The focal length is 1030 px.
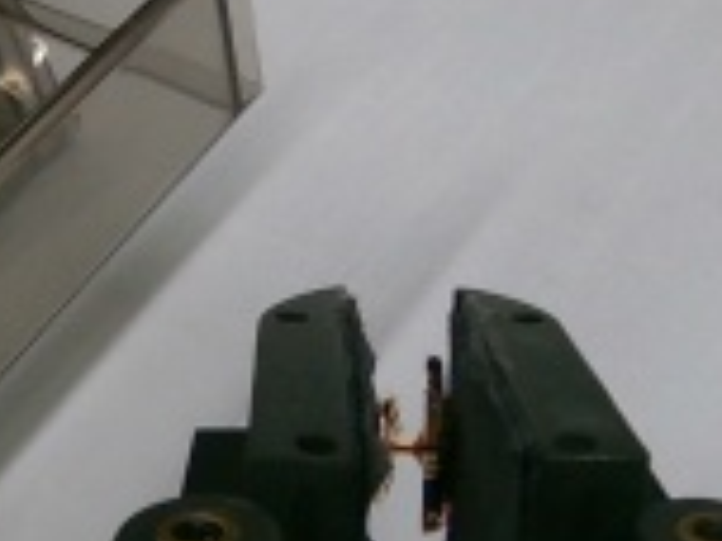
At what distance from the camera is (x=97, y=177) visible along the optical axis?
13.4 cm

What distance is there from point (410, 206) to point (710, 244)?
5.4 cm

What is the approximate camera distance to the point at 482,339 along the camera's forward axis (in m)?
0.098

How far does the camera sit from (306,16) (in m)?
0.231

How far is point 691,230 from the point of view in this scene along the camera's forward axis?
7.37 inches

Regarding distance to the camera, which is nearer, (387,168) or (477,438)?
(477,438)

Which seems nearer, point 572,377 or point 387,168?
point 572,377

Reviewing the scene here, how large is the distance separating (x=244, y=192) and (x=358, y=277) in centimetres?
3.1

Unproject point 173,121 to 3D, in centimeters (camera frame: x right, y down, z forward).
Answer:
(-2.6, -2.0, 14.4)

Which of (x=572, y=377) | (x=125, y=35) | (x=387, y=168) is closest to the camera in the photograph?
(x=572, y=377)

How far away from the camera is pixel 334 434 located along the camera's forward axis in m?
0.083

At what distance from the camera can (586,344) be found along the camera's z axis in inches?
6.80

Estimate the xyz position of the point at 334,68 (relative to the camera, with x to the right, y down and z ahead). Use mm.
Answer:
(-6, -41, 219)

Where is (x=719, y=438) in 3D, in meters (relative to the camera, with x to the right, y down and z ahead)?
(0.056, 0.026, 0.160)

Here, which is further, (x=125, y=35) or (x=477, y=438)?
(x=125, y=35)

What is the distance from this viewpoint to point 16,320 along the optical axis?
0.428 feet

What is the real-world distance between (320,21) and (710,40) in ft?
0.266

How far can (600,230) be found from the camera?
0.617 ft

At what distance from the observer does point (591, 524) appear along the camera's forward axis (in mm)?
79

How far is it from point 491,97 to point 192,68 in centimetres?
8.4

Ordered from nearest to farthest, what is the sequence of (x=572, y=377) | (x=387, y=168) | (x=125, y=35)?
(x=572, y=377) → (x=125, y=35) → (x=387, y=168)
